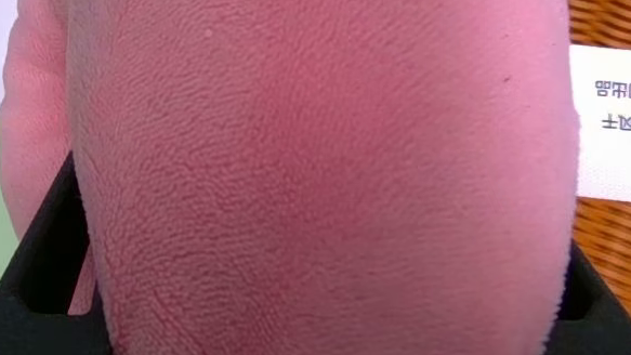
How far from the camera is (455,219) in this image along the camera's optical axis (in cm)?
7.5

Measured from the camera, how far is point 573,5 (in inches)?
12.86

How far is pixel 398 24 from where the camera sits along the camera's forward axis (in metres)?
0.077

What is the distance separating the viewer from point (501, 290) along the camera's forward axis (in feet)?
0.250

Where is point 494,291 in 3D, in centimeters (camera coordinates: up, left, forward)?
(-1.1, -1.8, 7.6)

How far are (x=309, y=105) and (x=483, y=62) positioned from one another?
0.019 m

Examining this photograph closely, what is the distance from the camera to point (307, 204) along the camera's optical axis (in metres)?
0.077

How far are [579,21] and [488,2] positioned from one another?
28.0cm

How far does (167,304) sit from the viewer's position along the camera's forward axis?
79 mm

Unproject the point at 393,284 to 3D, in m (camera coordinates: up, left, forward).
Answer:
(-0.011, -0.008, 0.076)

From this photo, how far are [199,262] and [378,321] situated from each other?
0.066ft

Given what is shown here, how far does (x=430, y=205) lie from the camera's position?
0.247 feet

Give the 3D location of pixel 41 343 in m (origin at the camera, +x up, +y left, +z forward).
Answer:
(-0.020, 0.032, 0.080)

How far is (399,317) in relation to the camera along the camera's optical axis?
0.250ft

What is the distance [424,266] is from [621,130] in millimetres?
281

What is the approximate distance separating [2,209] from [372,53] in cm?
29.1

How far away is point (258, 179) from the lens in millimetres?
77

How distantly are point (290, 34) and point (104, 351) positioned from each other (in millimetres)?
42
